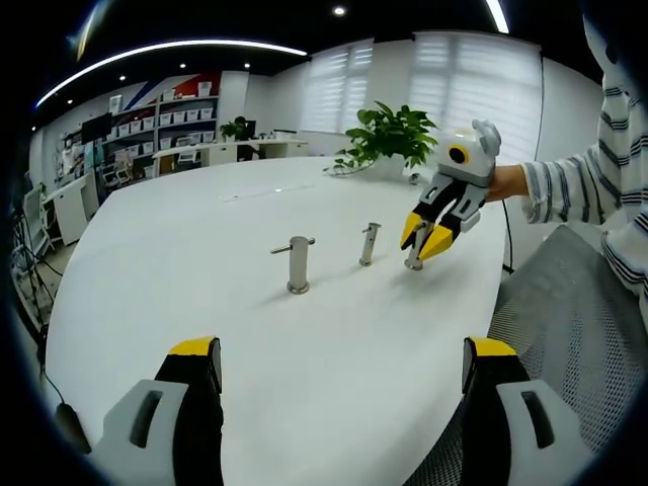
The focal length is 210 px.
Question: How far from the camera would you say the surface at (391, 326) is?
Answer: 0.215 m

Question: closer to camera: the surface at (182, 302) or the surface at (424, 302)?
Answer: the surface at (182, 302)

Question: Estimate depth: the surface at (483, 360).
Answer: 0.071 m

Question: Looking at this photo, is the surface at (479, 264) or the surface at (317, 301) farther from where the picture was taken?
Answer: the surface at (479, 264)

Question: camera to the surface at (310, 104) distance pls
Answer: 3.408 m

